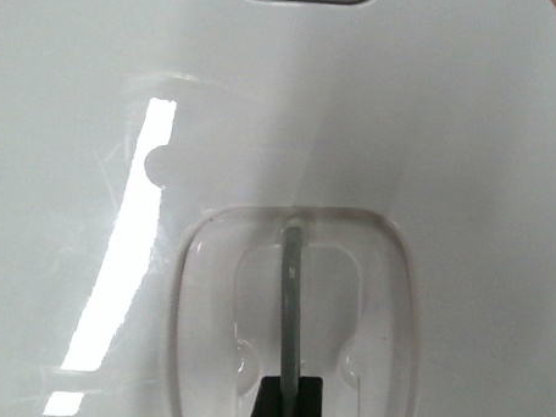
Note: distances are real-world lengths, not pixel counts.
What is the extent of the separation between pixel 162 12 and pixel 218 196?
0.067 metres

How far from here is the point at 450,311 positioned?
18.3 centimetres

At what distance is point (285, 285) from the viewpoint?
0.543 feet

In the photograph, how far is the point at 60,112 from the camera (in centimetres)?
17.2

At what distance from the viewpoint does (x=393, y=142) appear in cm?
17.8

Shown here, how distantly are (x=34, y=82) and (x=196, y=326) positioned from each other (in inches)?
4.08

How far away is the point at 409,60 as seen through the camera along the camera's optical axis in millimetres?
174

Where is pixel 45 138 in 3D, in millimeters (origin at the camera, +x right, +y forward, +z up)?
(-81, 173, 24)

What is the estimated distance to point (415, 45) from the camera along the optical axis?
173 millimetres

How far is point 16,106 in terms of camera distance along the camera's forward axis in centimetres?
17.0

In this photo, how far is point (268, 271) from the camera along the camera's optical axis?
18.3cm

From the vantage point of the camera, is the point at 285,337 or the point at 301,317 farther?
the point at 301,317

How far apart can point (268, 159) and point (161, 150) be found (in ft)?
0.129

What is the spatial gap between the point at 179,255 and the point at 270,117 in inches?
2.45

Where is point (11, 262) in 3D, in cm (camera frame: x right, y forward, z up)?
(-9.5, 17.6, -2.0)

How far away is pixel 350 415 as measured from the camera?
0.609 ft

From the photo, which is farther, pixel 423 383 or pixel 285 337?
pixel 423 383

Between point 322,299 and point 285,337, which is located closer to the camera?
point 285,337

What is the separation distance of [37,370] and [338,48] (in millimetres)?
164

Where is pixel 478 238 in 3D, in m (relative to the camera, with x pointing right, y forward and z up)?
(0.079, 0.180, -0.012)
